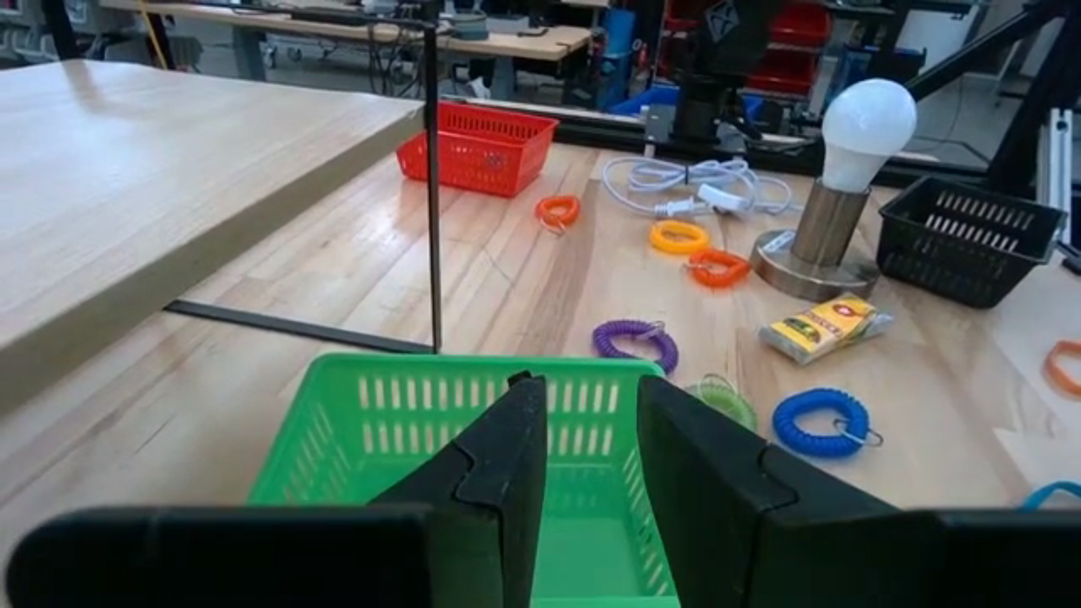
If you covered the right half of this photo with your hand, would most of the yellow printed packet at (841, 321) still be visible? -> no
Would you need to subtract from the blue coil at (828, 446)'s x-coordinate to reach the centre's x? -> yes
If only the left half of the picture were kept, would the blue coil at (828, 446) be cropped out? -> yes
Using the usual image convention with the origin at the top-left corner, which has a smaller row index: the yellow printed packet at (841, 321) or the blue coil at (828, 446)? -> the yellow printed packet
